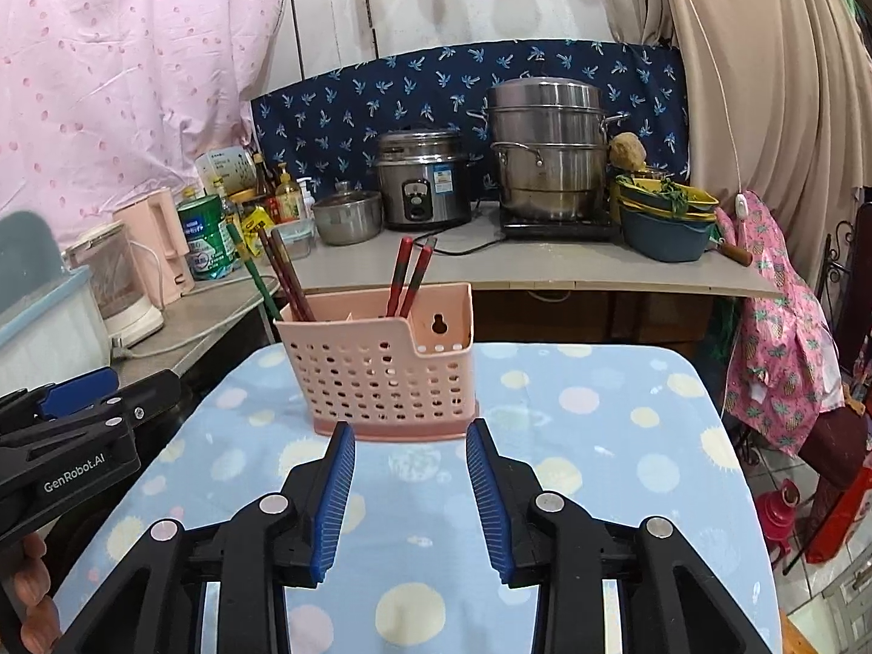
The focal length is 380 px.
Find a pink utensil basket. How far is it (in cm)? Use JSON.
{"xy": [396, 377], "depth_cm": 34.8}
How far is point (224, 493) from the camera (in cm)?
34.4
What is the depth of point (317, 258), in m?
0.87
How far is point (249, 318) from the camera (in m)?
0.73
